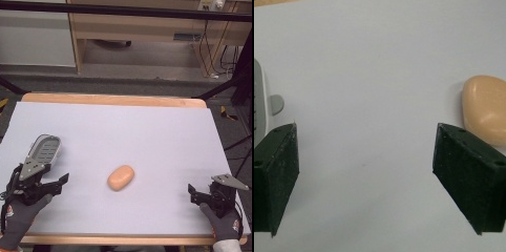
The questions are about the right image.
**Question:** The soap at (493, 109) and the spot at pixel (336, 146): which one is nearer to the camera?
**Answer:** The spot at pixel (336, 146).

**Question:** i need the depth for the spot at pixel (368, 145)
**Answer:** Approximately 0.210 metres.

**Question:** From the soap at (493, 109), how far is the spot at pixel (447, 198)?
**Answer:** Approximately 0.100 metres.

